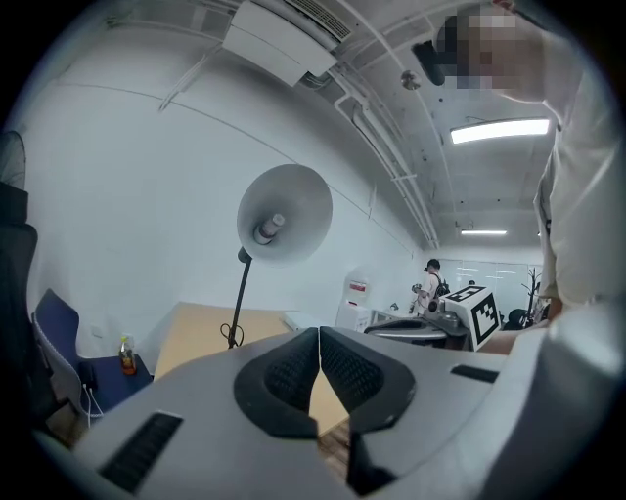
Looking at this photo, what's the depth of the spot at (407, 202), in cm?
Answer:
240.2 cm
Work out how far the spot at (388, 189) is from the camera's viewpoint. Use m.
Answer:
2.563 m
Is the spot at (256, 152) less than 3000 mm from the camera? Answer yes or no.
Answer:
Yes
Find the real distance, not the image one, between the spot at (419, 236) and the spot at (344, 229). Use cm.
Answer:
354.7 cm
